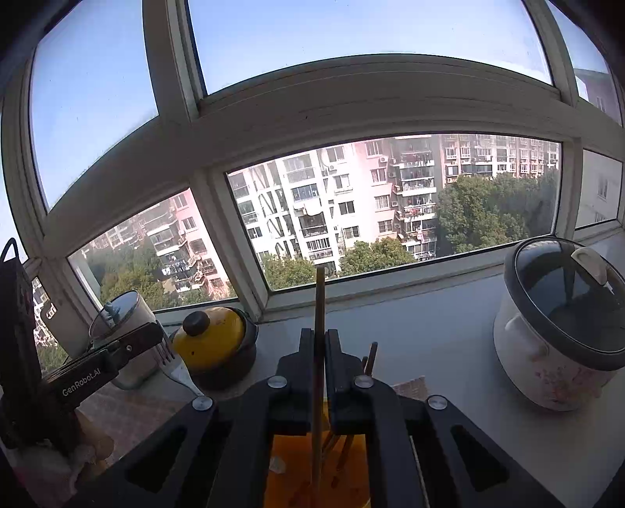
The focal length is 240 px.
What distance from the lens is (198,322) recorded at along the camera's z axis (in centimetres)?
35.3

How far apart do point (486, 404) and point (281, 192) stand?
19.19 inches

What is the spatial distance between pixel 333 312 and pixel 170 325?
434 millimetres

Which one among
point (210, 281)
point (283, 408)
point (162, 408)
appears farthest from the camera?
point (210, 281)

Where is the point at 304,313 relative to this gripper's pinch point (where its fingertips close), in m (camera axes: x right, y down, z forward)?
(-0.024, 0.051, 0.375)

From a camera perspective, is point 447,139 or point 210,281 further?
point 210,281

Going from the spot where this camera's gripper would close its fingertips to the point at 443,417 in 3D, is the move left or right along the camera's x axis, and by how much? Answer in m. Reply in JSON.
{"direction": "right", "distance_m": 0.039}

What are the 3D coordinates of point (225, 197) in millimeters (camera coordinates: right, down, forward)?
(-162, -134, 400)

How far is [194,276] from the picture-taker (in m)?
0.527

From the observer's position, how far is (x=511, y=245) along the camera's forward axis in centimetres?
46.9

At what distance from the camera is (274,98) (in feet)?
0.901

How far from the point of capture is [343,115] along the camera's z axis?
291 mm

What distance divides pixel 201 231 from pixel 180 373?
1.164 feet

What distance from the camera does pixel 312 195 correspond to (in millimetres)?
428

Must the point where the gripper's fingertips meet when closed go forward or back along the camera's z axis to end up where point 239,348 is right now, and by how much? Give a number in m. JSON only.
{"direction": "forward", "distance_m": 0.220}

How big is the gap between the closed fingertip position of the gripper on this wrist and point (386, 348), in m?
0.290

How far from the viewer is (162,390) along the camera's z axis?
379mm

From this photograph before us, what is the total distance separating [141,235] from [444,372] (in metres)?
0.677

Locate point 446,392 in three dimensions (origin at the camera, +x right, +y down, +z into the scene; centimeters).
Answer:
(18.9, 17.3, 27.6)

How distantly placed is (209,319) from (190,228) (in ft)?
0.701

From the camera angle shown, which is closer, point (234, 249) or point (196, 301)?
point (234, 249)

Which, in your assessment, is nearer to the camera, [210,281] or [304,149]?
[304,149]

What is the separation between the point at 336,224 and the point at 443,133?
0.913 ft

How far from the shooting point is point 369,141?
37.1 centimetres

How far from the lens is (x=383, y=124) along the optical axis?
0.312m

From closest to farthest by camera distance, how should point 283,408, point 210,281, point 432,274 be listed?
point 283,408 → point 432,274 → point 210,281

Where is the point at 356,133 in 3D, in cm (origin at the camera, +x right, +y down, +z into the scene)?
(6.5, -21.8, 33.2)
